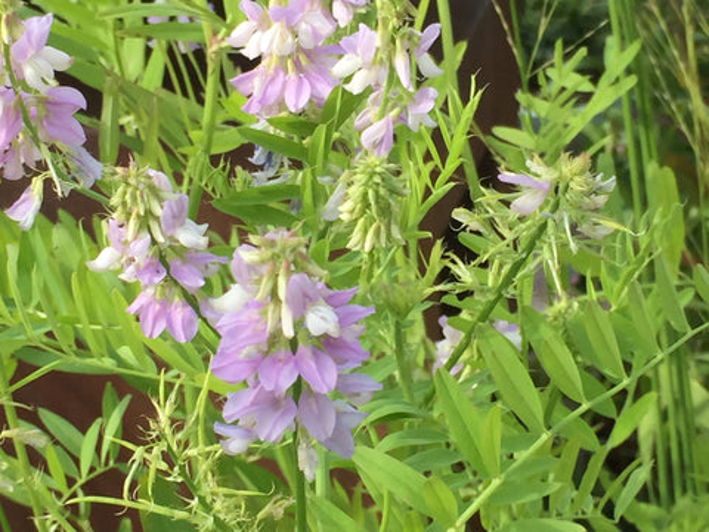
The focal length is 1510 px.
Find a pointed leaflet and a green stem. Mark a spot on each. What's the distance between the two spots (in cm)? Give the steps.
Pointed leaflet: pixel (511, 377), depth ~ 45.2 cm
Green stem: pixel (497, 296), depth ~ 45.1 cm
Gap in the image plane ~ 2.5 cm
Depth gap = 45.2 - 45.1 = 0.1 cm
Distance = sqrt(gap in the image plane**2 + depth gap**2) = sqrt(2.5**2 + 0.1**2) = 2.5 cm
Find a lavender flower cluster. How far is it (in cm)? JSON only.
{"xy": [288, 349], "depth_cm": 38.2}
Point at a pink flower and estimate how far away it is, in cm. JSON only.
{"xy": [37, 55], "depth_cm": 44.1}
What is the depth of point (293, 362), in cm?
38.0
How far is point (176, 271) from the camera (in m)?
0.428
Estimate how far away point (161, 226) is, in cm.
41.6
